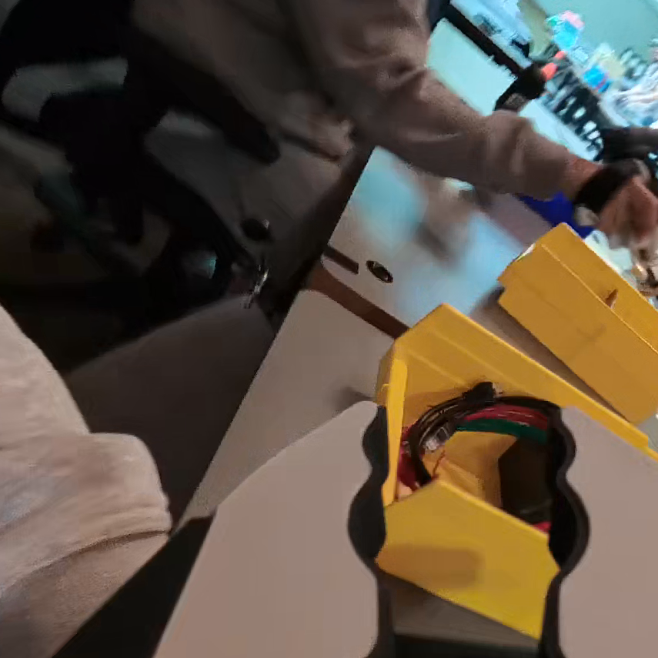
(1) Distance from camera: which is greater, the surface at (469, 520) or the surface at (556, 356)?
Solution: The surface at (556, 356).
(2) Is the camera more than 200 centimetres away from the surface at (91, 157)?
Solution: No.
(3) Estimate the depth separation of the surface at (433, 35) relative to the surface at (526, 206). Roughly is fine. Say it as you would aloud.
Solution: Ninety-nine centimetres.
